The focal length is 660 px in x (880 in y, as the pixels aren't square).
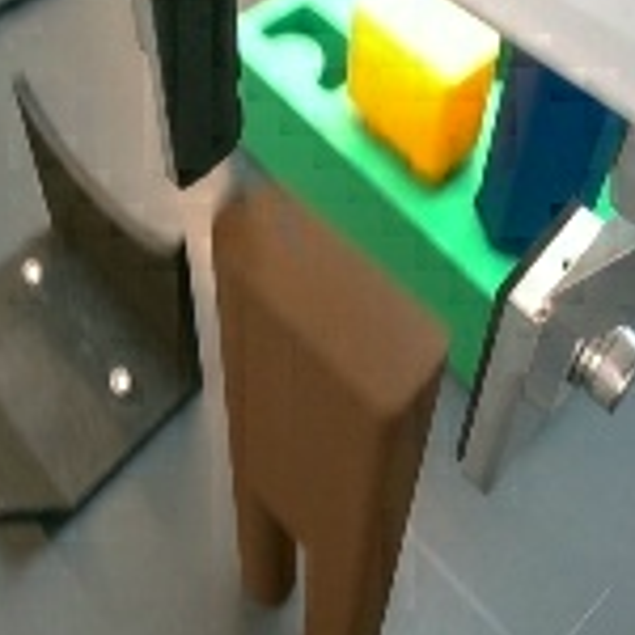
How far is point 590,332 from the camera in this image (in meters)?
0.105

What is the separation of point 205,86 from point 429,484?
194mm

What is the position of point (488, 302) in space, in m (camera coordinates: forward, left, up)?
(0.297, -0.076, 0.004)

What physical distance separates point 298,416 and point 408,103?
17.4 cm

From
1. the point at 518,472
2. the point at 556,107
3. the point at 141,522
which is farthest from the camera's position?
the point at 518,472

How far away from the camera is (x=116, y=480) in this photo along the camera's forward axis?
0.296 metres

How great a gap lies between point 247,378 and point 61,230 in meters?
0.220

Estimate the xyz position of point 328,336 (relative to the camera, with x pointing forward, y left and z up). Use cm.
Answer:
(14.7, -0.2, -0.3)

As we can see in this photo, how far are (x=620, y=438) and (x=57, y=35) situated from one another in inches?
15.98

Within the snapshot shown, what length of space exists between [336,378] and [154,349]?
0.649 feet

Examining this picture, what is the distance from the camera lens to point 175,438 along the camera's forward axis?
1.014 feet

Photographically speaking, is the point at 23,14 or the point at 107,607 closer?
the point at 107,607

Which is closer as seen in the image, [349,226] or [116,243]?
[116,243]

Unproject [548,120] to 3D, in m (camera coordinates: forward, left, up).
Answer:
(0.264, -0.089, 0.057)

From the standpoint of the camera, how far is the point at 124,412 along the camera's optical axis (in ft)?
1.007

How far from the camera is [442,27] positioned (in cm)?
30.0

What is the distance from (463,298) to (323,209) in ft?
0.317

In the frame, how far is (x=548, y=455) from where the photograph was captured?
314 mm

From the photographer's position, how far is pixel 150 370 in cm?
31.9

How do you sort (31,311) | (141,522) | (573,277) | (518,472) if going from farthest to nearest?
(31,311)
(518,472)
(141,522)
(573,277)

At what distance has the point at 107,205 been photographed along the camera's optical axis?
300mm

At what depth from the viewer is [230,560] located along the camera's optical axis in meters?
0.279

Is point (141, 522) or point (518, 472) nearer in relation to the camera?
point (141, 522)
